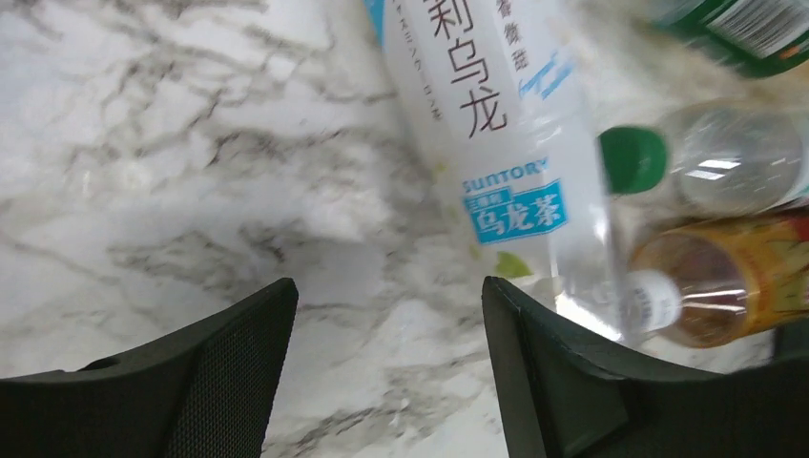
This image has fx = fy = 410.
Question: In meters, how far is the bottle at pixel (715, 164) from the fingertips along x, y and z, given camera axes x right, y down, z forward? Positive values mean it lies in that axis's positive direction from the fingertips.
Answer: (0.168, -0.055, 0.066)

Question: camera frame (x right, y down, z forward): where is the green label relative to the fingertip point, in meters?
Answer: (0.152, -0.104, 0.025)

